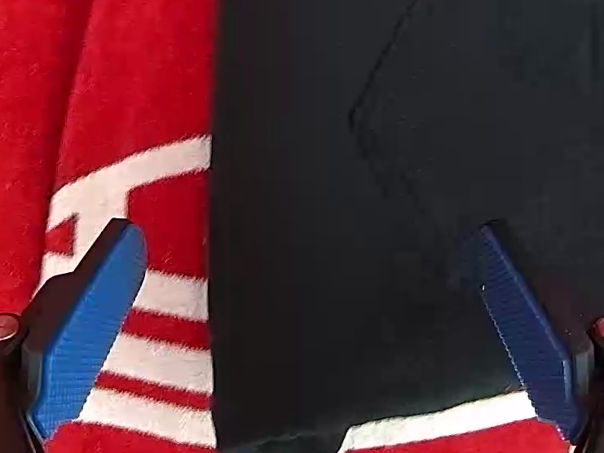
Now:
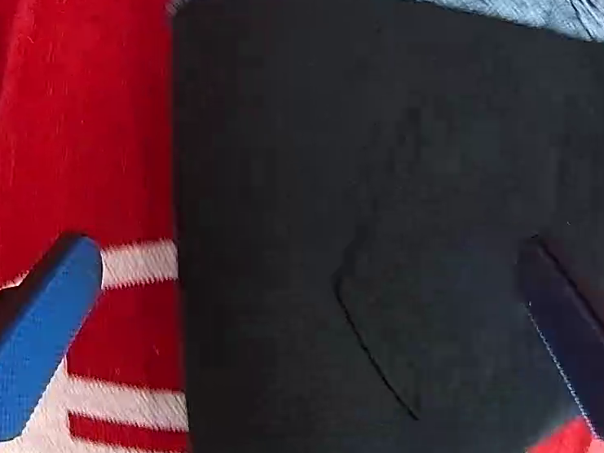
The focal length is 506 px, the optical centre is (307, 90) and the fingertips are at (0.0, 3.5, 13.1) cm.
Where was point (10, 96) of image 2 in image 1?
[97, 20]
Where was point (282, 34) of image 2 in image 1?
out of view
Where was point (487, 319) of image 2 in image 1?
[524, 197]
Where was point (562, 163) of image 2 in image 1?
[593, 58]
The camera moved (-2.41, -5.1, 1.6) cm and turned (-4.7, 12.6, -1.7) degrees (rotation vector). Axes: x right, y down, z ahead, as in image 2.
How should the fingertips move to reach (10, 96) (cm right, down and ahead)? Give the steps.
Match in image 1: (97, 20)
Lens distortion: large, but it mostly cancels out here
With the camera's turn undone = (97, 20) rotated by (4.7, -12.6, 1.7) degrees = (-51, -44)
Parallax in y = -44 - 96 = -140 px
Pixels from centre = -44 - 90 = -134 px
Depth = (focal length · move down - pixels from centre · move ahead) / parallax = (506 · (-5.1) - (-134) · 1.6) / (-140) = (-2580.6 - (-214.4)) / (-140) = -2366.2 / (-140) = 16.9 cm
Right of the camera ≈ -11.4 cm
Down from the camera ≈ 0.2 cm
From the fingertips = (right, down, depth) - fingertips = (-11.4, 0.2, 16.9) - (0.0, 3.5, 13.1) = (-11.4, -3.3, 3.8) cm
Between the fingers? no
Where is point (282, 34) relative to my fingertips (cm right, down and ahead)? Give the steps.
Match in image 1: out of view, so can't triangulate
Estimated depth ≈ 12.5 cm
Right of the camera = (x - centre x) · depth / focal length = (282 - 307) · 12.5 / 506 = -0.6 cm
Down from the camera = (y - centre y) · depth / focal length = (34 - 90) · 12.5 / 506 = -1.4 cm
From the fingertips = (right, down, depth) - fingertips = (-0.6, -1.4, 12.5) - (0.0, 3.5, 13.1) = (-0.6, -4.9, -0.6) cm
Between the fingers? no
